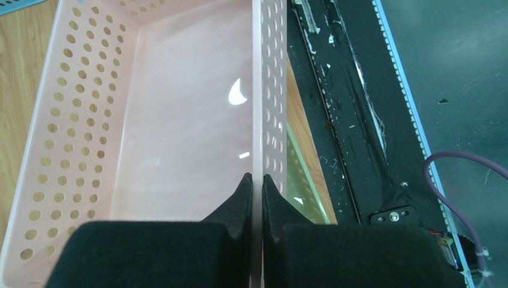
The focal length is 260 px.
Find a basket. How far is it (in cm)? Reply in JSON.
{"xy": [159, 117], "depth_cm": 27.1}
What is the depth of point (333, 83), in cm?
41.5
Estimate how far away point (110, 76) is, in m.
0.276
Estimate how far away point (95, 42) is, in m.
0.264
